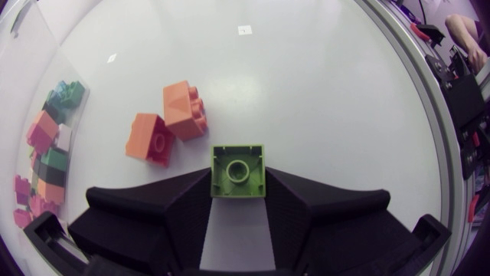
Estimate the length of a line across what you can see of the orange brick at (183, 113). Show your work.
True size ~ 4.3 cm
Edge pixels: (177, 82), (189, 140)
Size in the image = sqrt((189 - 177)**2 + (140 - 82)**2) = 59 px
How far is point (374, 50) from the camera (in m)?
0.16
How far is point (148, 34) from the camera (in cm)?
20.1
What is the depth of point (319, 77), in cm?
14.5
